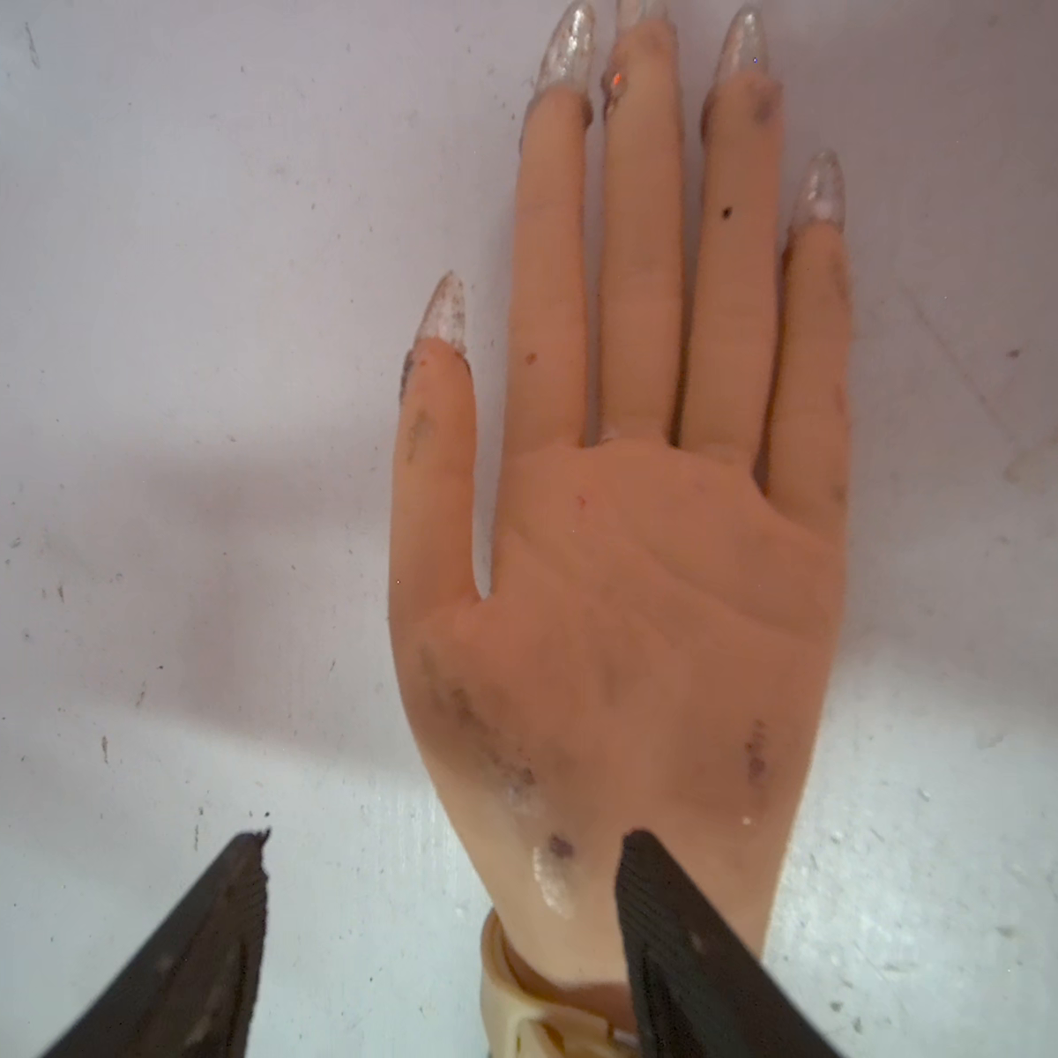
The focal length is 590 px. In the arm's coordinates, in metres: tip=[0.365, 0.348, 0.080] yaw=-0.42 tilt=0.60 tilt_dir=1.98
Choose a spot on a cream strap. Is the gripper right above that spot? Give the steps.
Cream strap: pixel (536, 1026)
Where the gripper would land: (574, 722)
Gap right in the image ≈ 0.004 m
Gap up in the image ≈ -0.043 m
Image right, in the arm's axes = (cos(yaw), sin(yaw)) = (cos(-0.42), sin(-0.42)) = (0.913, -0.408)
Image up, in the arm's axes = (-sin(yaw), cos(yaw)) = (0.408, 0.913)
Move = gap right · image right + gap up · image up = 0.004 · (0.913, -0.408) + (-0.043) · (0.408, 0.913) = (-0.014, -0.041) m
New position = tip + move = (0.365, 0.348) + (-0.014, -0.041) = (0.351, 0.307) m
Distance to move = √((-0.014)² + (-0.041)²) = 0.043 m
Lined up (within 0.02 m)? 0.043 ≥ 0.02, so no
